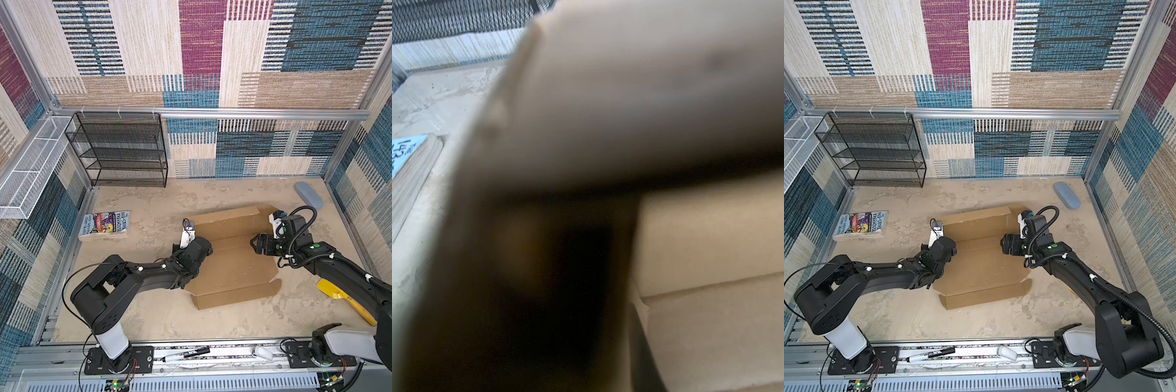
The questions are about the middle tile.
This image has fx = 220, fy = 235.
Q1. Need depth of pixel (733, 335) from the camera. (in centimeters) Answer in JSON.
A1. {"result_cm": 12.7}

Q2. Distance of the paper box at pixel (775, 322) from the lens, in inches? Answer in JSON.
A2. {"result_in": 4.9}

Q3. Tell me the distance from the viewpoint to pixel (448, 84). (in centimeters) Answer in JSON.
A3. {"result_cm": 41.1}

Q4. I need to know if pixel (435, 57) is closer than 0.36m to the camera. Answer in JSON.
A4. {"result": false}

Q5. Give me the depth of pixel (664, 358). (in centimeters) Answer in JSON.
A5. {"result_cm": 13.4}

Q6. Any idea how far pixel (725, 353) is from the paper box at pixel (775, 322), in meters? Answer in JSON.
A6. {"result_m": 0.037}

